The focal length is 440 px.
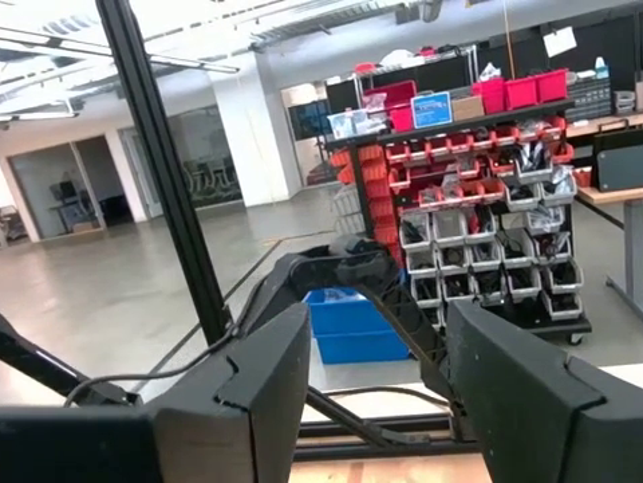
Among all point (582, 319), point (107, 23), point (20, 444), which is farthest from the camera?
point (582, 319)

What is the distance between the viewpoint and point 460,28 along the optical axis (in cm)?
479.6

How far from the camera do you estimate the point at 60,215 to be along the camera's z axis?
5642 millimetres

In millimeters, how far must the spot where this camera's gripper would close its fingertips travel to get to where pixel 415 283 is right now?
2371

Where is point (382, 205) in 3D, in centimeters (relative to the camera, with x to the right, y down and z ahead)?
(37.5, -21.7, 263.6)

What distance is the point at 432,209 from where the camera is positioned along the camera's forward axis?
223.1 centimetres

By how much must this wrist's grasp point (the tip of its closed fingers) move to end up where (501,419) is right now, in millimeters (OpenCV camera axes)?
(19, 13, -32)

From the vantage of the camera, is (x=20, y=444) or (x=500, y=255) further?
(x=500, y=255)

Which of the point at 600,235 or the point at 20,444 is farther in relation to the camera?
the point at 600,235

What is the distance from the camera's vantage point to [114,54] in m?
0.57

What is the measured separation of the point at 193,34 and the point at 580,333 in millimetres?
4664

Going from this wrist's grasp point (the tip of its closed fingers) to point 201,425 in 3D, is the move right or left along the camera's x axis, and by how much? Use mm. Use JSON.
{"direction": "left", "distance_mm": 26}

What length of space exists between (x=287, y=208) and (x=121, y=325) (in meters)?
2.55

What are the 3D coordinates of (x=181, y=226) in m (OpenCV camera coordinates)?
(-0.201, -0.022, 0.630)

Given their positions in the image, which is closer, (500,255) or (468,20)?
(500,255)

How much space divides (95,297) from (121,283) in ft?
0.98

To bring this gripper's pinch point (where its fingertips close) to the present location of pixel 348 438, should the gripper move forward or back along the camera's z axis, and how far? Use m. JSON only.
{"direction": "forward", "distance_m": 0.624}

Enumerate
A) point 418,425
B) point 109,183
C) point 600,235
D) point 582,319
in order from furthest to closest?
point 109,183 → point 600,235 → point 582,319 → point 418,425

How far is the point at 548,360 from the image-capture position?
2.76 inches

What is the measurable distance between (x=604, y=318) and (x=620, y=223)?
5.459 ft

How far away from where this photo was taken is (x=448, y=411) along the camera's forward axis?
28.83 inches

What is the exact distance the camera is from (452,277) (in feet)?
7.54

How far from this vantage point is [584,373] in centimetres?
6.5

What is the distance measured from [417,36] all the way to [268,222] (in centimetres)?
275.3

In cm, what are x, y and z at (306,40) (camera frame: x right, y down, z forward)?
(-18.0, -241.3, 520.7)

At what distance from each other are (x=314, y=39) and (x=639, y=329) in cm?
451.7

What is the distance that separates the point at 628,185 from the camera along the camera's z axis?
196.5cm
